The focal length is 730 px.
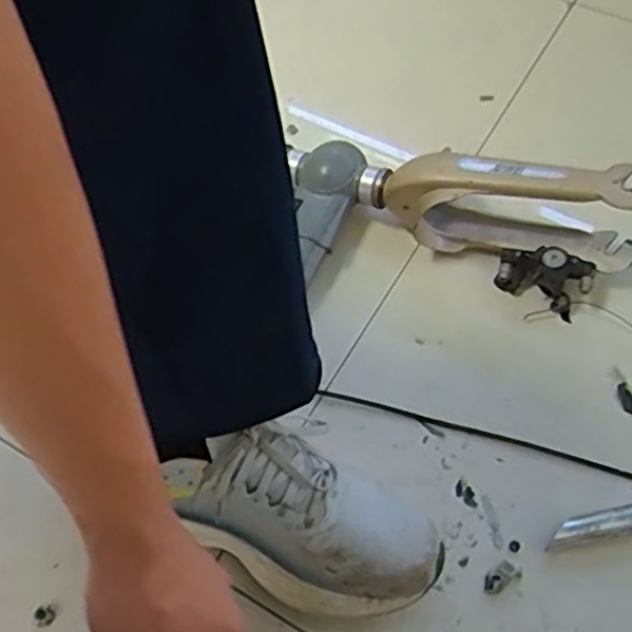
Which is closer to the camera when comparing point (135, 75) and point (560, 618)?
point (135, 75)

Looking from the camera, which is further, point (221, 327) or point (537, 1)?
point (537, 1)

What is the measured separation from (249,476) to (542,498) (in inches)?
9.68

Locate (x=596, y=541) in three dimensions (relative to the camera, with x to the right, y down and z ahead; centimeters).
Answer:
(21.8, 17.6, 56.6)

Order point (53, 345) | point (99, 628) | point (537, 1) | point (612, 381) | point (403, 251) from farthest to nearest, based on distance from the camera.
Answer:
point (537, 1) → point (403, 251) → point (612, 381) → point (99, 628) → point (53, 345)

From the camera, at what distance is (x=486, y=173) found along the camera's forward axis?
63.6 cm

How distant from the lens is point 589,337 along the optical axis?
0.665m

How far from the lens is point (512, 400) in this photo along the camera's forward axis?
633mm

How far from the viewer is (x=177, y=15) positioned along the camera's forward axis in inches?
12.61

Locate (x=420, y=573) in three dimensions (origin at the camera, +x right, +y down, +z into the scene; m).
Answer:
(0.072, 0.176, 0.501)

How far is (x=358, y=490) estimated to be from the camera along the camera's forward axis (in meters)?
0.536

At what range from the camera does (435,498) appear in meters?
0.601

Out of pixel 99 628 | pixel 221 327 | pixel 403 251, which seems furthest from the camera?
pixel 403 251

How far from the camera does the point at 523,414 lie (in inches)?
24.66

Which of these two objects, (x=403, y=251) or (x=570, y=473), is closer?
(x=570, y=473)

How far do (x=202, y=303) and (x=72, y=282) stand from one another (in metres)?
0.192

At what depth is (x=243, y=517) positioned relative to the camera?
512 millimetres

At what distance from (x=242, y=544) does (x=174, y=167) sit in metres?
0.289

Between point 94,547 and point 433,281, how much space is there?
0.456 m

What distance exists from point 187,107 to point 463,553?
40.3cm

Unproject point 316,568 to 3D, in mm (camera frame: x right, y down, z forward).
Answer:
(0, 176, 512)

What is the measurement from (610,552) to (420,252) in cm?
31.2

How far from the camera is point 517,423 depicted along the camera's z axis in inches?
24.53
